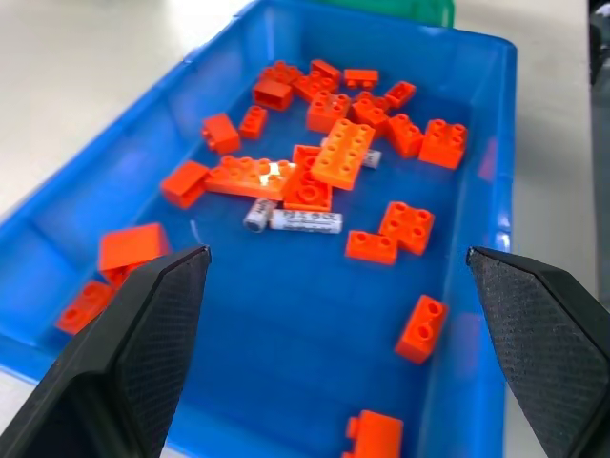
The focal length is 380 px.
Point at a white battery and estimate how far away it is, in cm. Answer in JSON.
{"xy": [284, 219], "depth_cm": 24.3}
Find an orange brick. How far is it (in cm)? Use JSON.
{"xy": [416, 343], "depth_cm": 18.7}
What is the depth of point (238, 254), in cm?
23.8
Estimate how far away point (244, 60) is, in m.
0.332
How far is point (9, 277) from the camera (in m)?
0.181
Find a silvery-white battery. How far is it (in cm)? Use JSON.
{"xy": [374, 156], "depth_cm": 28.1}
